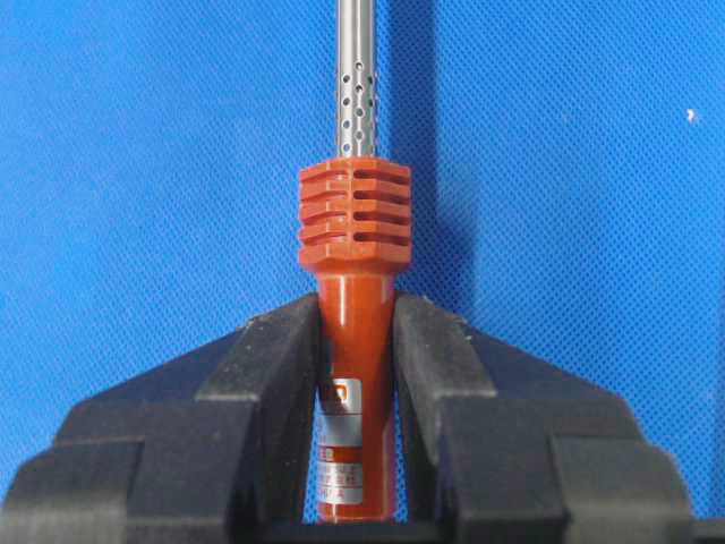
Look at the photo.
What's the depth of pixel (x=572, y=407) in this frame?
About 8.2 centimetres.
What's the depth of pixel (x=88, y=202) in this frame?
About 18.2 centimetres.
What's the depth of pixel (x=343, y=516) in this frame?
About 14.6 centimetres.
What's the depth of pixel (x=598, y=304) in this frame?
About 15.7 centimetres.
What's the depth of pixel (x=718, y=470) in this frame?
About 15.0 centimetres.
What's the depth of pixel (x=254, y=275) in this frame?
About 17.3 centimetres.
